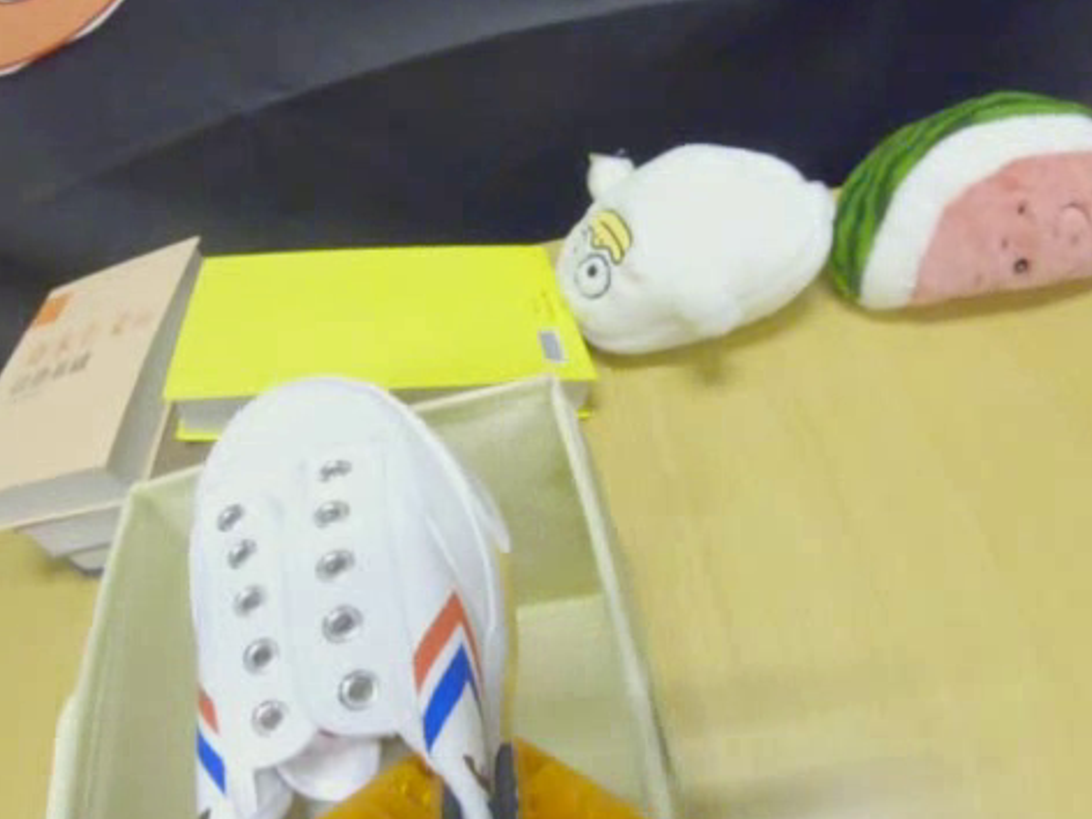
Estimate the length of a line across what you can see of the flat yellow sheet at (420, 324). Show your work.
Actual span ≈ 25.2 cm
Edges: (176, 354), (562, 307)
Span in the image = √((562 − 176)² + (354 − 307)²) = 389 px
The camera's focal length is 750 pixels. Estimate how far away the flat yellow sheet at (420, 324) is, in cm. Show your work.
Depth = focal length × actual span ÷ span in the image = 750 × 25.2 ÷ 389 = 48.6 cm
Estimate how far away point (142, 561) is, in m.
0.27
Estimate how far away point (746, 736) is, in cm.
30.1
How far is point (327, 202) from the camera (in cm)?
66.4
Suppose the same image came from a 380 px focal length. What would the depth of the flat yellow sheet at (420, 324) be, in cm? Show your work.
Depth = focal length × actual span ÷ span in the image = 380 × 25.2 ÷ 389 = 24.6 cm
